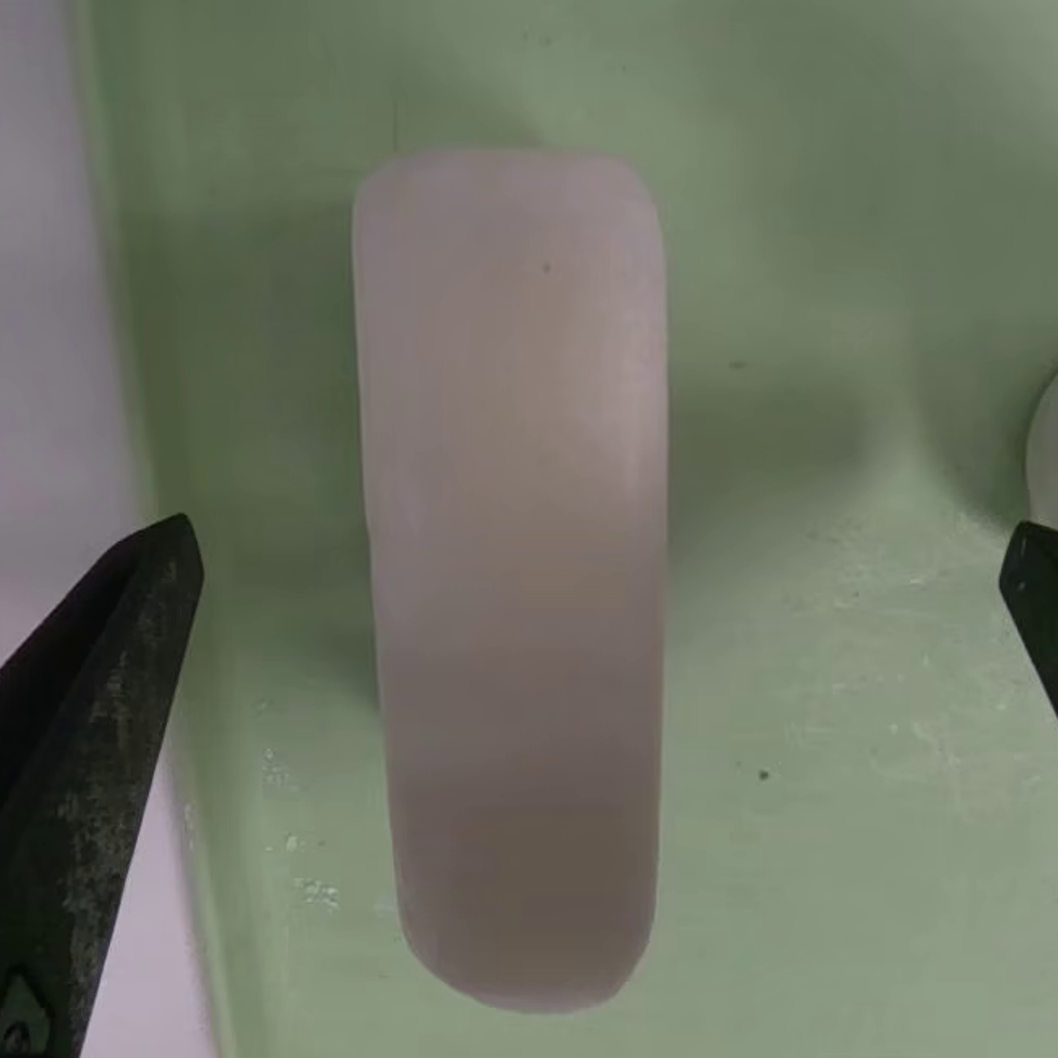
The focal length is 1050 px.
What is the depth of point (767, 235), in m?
0.144
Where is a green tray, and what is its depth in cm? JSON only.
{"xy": [956, 172], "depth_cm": 14.2}
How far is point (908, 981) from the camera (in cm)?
18.1
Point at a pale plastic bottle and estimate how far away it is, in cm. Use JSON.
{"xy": [511, 250], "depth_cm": 9.0}
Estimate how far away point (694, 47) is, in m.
0.137
